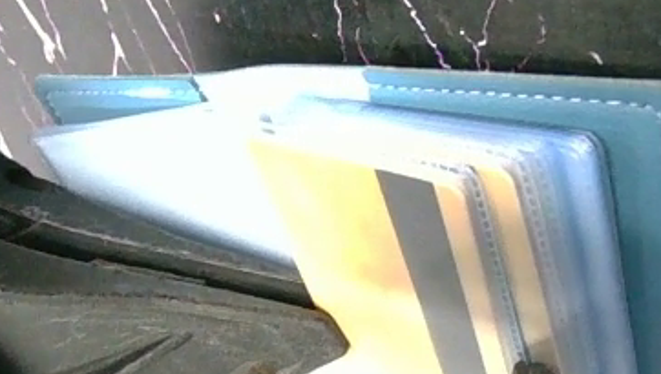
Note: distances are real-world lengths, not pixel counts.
The distance separating the spot at (282, 141) and the spot at (240, 239) is roughly 4 centimetres.
Checking the spot at (548, 225) against the spot at (294, 106), the one with less depth is the spot at (548, 225).
Comparing the spot at (583, 13) with the spot at (282, 141), the nearer to the camera is the spot at (583, 13).
Straight-line distance, the spot at (548, 225) to the spot at (294, 106): 6 centimetres.
Looking at the spot at (136, 64) and the spot at (240, 239), the camera sits closer to the spot at (240, 239).
The distance from the camera to the spot at (33, 285) is 17 centimetres.
The 3D distance between the spot at (136, 64) and the spot at (583, 13) comes to 14 centimetres.
